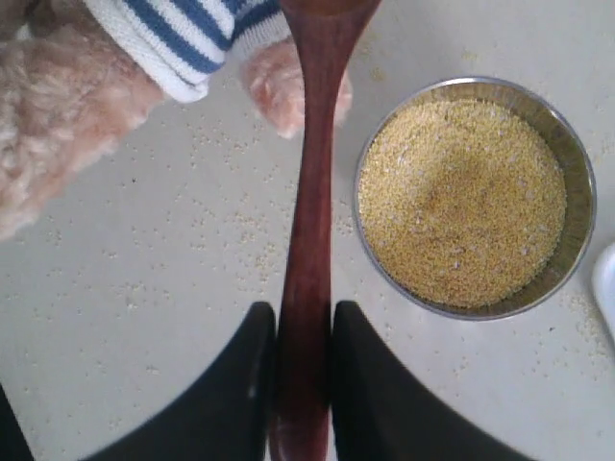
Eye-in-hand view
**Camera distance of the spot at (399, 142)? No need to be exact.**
I'd say 0.29 metres.

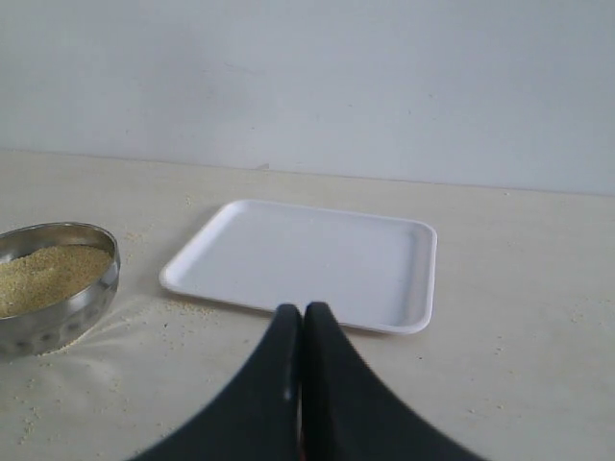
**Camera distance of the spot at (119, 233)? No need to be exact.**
I'd say 0.57 metres.

